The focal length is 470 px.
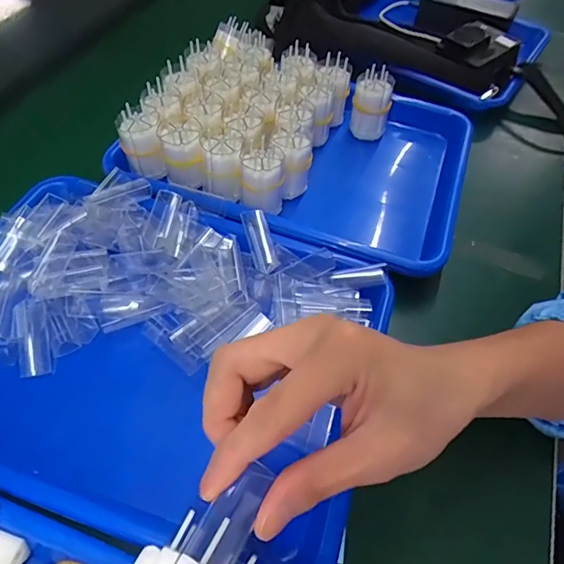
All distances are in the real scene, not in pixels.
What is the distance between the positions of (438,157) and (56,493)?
0.479 meters

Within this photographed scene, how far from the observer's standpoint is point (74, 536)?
26.5cm

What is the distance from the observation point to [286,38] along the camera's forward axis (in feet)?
2.093

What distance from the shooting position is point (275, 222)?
16.23 inches

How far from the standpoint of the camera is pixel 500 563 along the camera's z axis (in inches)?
17.82

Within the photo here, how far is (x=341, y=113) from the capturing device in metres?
0.536

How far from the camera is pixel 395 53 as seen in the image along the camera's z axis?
631mm

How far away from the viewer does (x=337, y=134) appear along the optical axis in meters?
0.539

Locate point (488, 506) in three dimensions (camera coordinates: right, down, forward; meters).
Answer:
(0.201, 0.218, 0.468)

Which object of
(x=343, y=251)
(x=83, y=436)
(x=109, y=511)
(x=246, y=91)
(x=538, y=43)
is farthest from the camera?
(x=538, y=43)

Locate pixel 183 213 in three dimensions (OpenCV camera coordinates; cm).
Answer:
(-8.6, -6.0, 40.9)

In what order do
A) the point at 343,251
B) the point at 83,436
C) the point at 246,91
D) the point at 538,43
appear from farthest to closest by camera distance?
the point at 538,43 → the point at 246,91 → the point at 343,251 → the point at 83,436

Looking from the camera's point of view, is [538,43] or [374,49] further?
[538,43]

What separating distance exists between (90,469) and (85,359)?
7.8cm

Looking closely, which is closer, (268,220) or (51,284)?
(51,284)

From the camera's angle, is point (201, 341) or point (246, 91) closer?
point (201, 341)

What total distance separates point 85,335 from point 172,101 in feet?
0.789

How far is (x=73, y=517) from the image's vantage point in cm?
27.2

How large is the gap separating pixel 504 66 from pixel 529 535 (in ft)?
1.759

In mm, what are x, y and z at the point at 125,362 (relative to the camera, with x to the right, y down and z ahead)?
(-119, 61, 359)

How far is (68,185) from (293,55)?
0.272 m

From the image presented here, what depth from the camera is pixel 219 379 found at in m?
0.214

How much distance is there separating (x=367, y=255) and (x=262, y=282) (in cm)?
9.4
